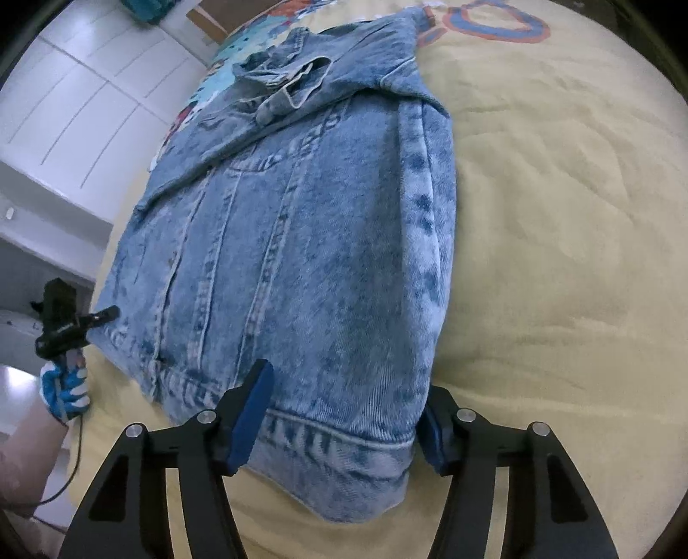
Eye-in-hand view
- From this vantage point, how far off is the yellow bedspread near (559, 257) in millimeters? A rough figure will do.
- About 81 millimeters.
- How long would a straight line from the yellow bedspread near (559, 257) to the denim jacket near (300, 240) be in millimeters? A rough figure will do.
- About 132 millimeters.
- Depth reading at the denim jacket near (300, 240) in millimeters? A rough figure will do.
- About 148 millimeters.
